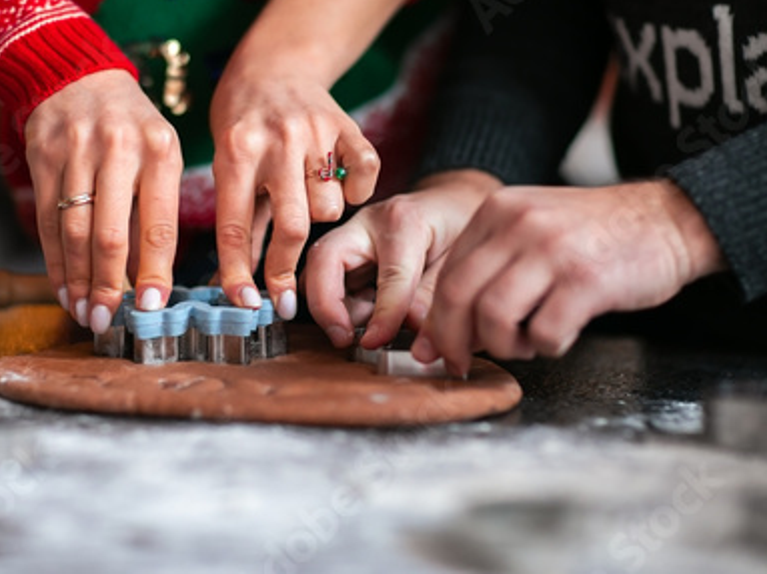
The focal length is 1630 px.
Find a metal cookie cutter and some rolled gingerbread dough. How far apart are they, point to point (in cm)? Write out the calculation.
Metal cookie cutter: at (193, 331), depth: about 81.0 cm
Rolled gingerbread dough: at (243, 387), depth: about 75.2 cm
Difference in the image plane: about 3.5 cm
Depth difference = 81.0 - 75.2 = 5.8 cm
Straight-line distance = sqrt(difference in the image plane^2 + depth difference^2) = sqrt(3.5^2 + 5.8^2) = 6.8 cm
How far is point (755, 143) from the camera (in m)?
0.785
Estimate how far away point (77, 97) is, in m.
0.843
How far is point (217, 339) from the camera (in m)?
0.806
